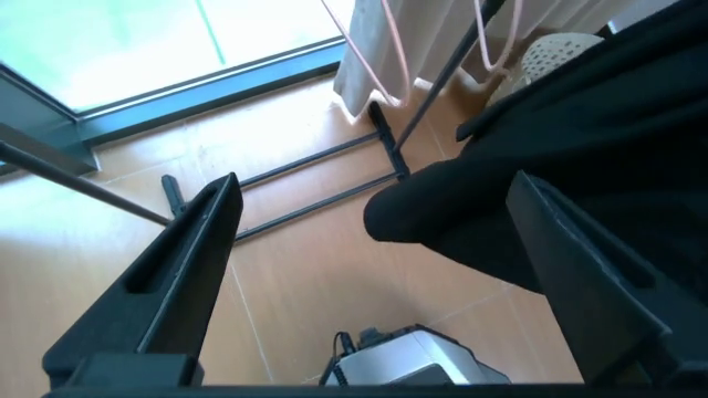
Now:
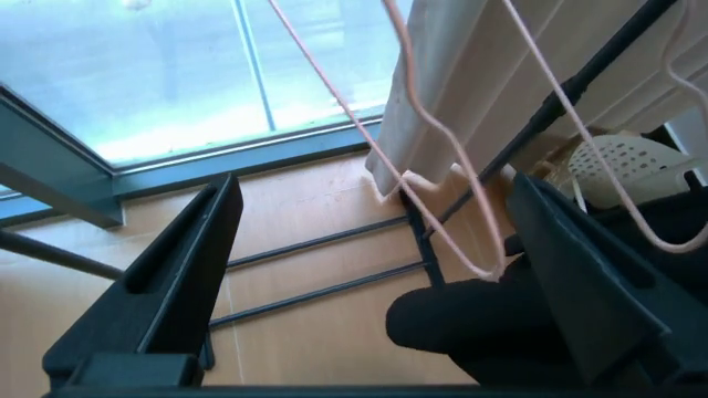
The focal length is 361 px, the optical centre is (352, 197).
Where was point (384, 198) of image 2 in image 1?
[354, 118]
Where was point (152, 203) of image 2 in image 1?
[122, 147]
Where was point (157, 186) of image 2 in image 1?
[123, 128]
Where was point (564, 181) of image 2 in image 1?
[519, 80]
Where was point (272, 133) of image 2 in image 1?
[230, 64]
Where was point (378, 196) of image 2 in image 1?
[349, 116]
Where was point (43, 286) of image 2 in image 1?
[30, 238]
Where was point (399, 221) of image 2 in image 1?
[371, 138]
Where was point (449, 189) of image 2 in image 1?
[414, 103]
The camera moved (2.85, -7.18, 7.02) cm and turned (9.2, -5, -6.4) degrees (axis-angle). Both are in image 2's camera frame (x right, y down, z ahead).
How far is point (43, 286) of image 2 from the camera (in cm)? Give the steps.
Same point in image 1: (30, 238)
Lens distortion: small
Corrected for the turn = (30, 238) rotated by (-9.2, 5, 6.4) degrees = (71, 260)
Shift in x = 71 - 43 = 28 px
Pixels from centre = 71 - 352 = -281 px
Depth = (focal length × move right - pixels from centre × move ahead) / shift = (361 × 2.85 - (-281) × 7.02) / 28 = (1028.85 - (-1972.62)) / 28 = 3001.47 / 28 = 107.2 cm
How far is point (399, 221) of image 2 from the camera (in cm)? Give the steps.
Same point in image 1: (371, 138)
Lens distortion: small
Corrected for the turn = (371, 138) rotated by (-9.2, 5, 6.4) degrees = (406, 200)
Shift in y = 200 - 221 = -21 px
Pixels from centre = 200 - 197 = 3 px
Depth = (focal length × move down - pixels from centre × move ahead) / shift = (361 × (-7.18) - 3 × 7.02) / (-21) = (-2591.98 - 21.06) / (-21) = -2613.04 / (-21) = 124.4 cm
